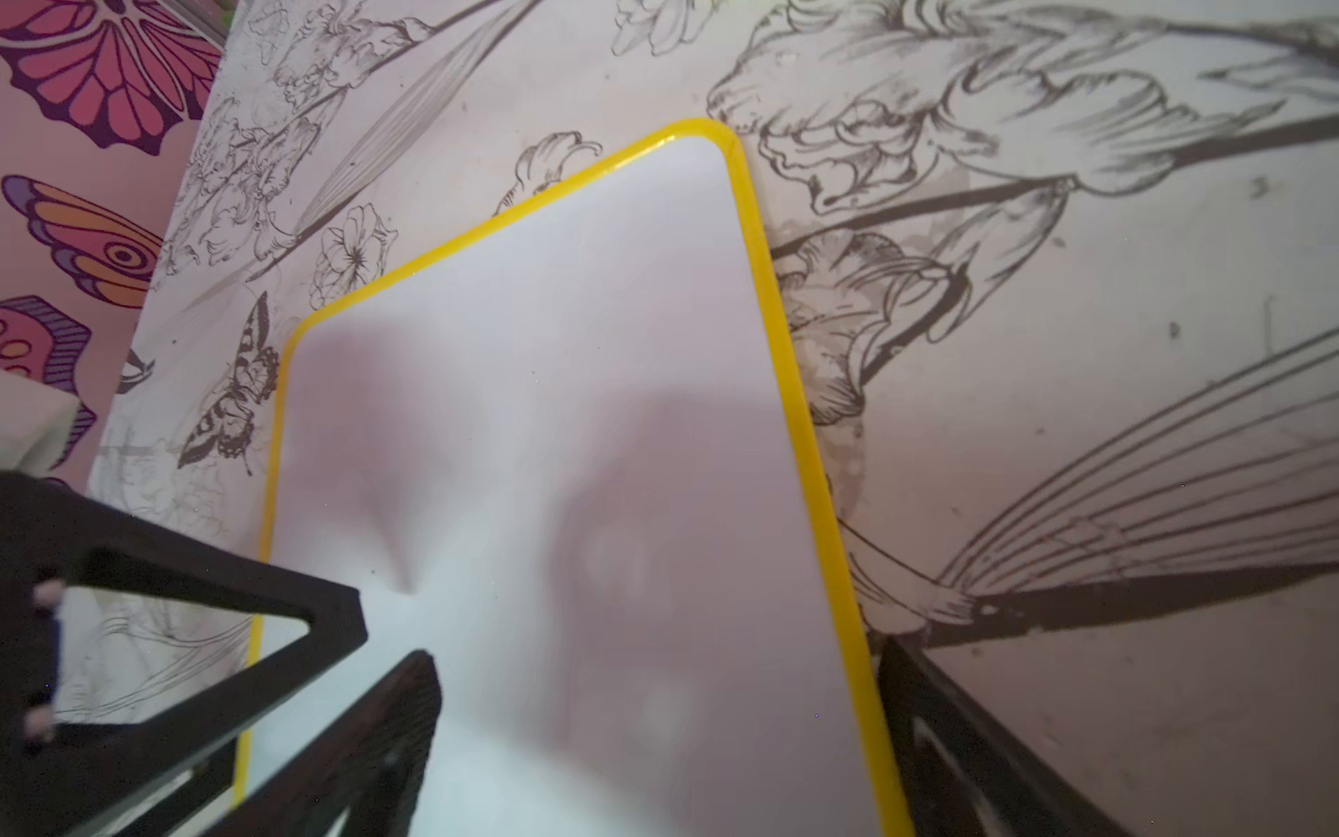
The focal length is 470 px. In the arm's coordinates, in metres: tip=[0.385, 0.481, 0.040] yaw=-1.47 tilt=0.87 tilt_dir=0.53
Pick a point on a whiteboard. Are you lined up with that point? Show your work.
Whiteboard: pixel (546, 466)
Going straight down, the gripper lands at: (699, 661)
Error right in the image ≈ -0.048 m
Error up in the image ≈ 0.047 m
Image right, in the arm's axes = (cos(yaw), sin(yaw)) = (cos(-1.47), sin(-1.47)) = (0.101, -0.995)
Image up, in the arm's axes = (-sin(yaw), cos(yaw)) = (0.995, 0.101)
Move = error right × image right + error up × image up = -0.048 × (0.101, -0.995) + 0.047 × (0.995, 0.101) = (0.042, 0.053) m
Target = tip + move = (0.385, 0.481) + (0.042, 0.053) = (0.427, 0.534) m
Distance to move = √(0.042² + 0.053²) = 0.068 m
Lined up (within 0.02 m)? 0.068 ≥ 0.02, so no
